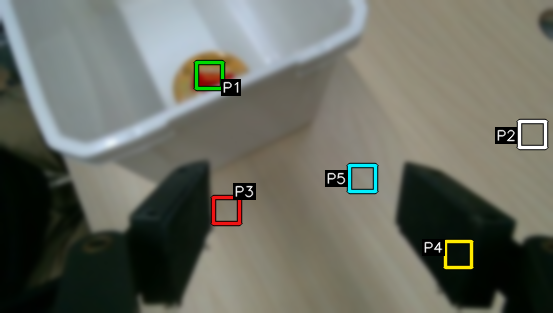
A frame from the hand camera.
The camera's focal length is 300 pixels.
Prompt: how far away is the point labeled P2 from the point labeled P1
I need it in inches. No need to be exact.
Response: The Euclidean distance from the point labeled P1 to the point labeled P2 measures 12in.

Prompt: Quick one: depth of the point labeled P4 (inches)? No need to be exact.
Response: From the look of it, the point labeled P4 is 3in from the camera.

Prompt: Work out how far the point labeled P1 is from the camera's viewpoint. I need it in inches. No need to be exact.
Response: The camera is separated from the point labeled P1 by 10in.

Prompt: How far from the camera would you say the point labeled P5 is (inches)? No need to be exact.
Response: The image puts the point labeled P5 at a depth of 11in.

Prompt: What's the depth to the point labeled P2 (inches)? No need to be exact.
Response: The camera is separated from the point labeled P2 by 11in.

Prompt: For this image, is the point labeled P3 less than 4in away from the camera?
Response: no

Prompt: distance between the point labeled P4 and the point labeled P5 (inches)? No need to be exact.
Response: The point labeled P4 and the point labeled P5 are 8in apart.

